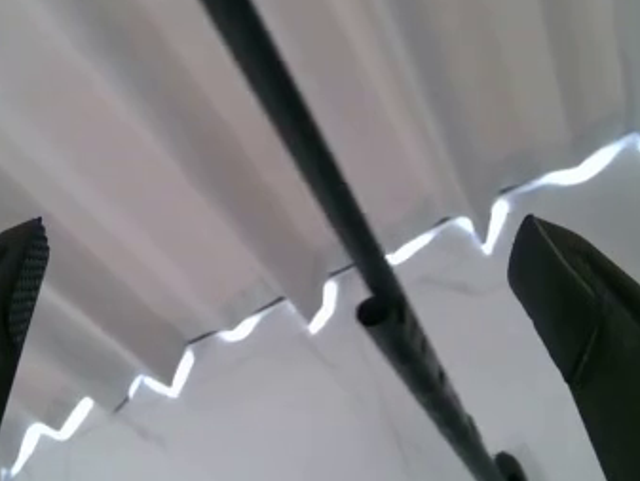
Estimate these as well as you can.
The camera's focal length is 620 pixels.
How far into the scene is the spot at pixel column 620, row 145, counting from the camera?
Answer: 136.0cm
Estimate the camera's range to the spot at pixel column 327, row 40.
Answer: 105.3cm
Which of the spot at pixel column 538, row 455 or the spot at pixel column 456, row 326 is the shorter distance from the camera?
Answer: The spot at pixel column 538, row 455
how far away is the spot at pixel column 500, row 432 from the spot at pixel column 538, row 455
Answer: 6.9cm
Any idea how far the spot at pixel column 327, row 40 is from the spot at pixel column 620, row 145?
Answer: 68.3cm
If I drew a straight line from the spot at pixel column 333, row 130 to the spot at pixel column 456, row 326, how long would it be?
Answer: 45.2cm
